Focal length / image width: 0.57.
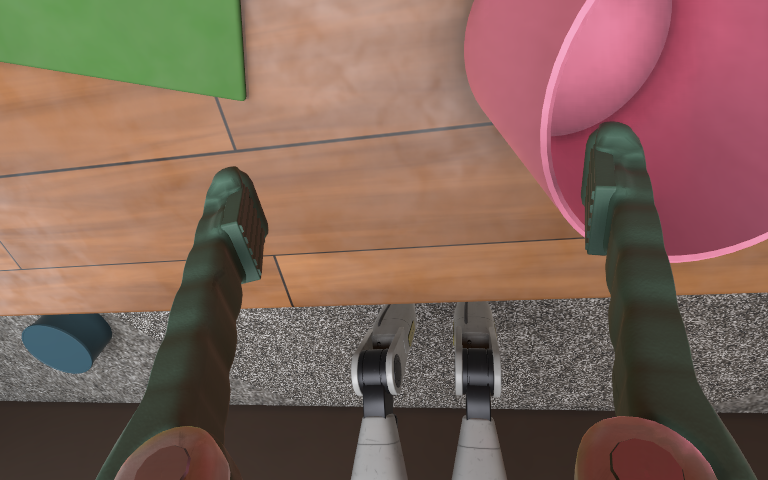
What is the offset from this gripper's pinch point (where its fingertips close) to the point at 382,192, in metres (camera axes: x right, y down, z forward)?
(-0.013, -0.022, 0.241)

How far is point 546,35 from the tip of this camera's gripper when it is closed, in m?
0.076

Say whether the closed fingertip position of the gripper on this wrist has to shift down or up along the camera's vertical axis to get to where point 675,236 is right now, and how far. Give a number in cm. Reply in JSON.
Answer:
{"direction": "down", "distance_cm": 2.1}

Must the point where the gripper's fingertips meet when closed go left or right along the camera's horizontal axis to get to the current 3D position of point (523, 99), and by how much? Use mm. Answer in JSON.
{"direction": "right", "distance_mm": 48}

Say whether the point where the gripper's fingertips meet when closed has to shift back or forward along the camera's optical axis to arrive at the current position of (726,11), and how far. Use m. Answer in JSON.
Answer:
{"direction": "forward", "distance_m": 0.080}

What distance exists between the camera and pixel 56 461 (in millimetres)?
1868

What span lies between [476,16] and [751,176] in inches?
6.95

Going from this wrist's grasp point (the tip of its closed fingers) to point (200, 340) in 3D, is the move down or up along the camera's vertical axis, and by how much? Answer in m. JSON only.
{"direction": "down", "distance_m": 0.047}

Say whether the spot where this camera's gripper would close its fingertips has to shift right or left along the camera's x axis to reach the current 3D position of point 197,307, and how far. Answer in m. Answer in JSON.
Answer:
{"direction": "left", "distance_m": 0.060}

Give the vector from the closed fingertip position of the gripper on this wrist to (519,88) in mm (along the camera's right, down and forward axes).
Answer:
(48, -43, 18)

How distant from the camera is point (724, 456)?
0.065 metres

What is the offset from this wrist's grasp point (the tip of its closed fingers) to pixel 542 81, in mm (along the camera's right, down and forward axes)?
(49, -37, -7)

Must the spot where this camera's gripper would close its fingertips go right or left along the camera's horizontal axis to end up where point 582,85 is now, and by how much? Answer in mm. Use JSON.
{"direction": "right", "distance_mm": 134}

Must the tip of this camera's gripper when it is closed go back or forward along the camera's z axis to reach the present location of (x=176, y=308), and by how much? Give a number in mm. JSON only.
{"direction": "back", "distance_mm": 60}

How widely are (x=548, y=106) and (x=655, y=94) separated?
200mm

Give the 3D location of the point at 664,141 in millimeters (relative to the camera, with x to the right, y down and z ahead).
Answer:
(178, -63, 282)

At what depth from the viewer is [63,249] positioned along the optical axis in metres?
0.514

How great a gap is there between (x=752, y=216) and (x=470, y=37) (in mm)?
186

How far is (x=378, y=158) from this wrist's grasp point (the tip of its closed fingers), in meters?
0.228

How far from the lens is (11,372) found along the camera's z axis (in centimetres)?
205.8
